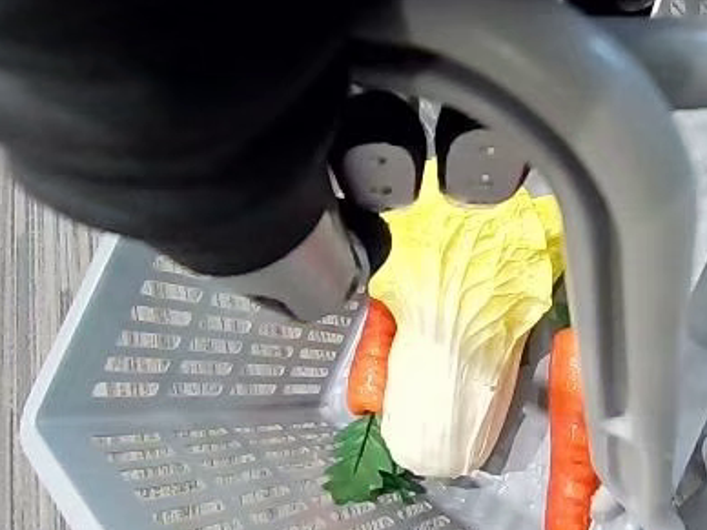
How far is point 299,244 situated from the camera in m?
0.076

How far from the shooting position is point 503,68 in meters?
0.052

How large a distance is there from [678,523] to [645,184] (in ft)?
0.186

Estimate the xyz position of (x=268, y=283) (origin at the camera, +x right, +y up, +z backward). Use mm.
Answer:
(-12, -2, -81)

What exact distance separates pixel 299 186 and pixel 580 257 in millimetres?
32

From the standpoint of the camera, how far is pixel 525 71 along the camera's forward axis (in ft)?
0.168

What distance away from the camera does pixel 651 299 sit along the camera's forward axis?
5.3cm

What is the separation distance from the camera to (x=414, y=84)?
59mm

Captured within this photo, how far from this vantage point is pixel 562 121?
0.166 feet

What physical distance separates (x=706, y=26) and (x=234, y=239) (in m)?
0.062

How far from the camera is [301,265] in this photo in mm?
81

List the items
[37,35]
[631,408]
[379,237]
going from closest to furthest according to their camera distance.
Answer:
1. [37,35]
2. [631,408]
3. [379,237]

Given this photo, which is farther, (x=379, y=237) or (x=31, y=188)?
(x=379, y=237)

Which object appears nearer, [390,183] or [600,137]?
[600,137]

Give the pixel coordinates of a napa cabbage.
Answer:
[456, 312]

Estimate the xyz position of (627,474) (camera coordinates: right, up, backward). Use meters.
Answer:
(0.036, -0.027, -0.073)

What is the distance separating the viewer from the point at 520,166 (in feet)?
0.247
